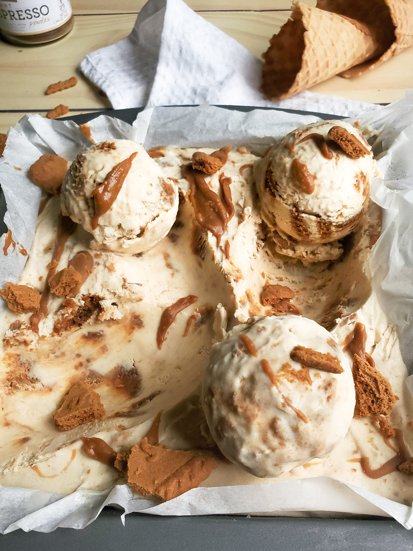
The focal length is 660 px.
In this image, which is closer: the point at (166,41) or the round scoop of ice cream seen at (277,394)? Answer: Between the point at (166,41) and the round scoop of ice cream seen at (277,394), the one that comes first in depth is the round scoop of ice cream seen at (277,394).
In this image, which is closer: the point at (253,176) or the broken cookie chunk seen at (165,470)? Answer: Between the point at (253,176) and the broken cookie chunk seen at (165,470), the one that comes first in depth is the broken cookie chunk seen at (165,470).
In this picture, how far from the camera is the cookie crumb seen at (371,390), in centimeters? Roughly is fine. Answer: The cookie crumb seen at (371,390) lies at roughly 25 cm from the camera.
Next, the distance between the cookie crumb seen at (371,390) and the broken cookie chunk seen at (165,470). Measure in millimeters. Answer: The 3D distance between the cookie crumb seen at (371,390) and the broken cookie chunk seen at (165,470) comes to 82 mm.
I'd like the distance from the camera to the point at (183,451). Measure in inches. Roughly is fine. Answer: The range from the camera to the point at (183,451) is 9 in.
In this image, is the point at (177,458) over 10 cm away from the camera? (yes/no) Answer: Yes.
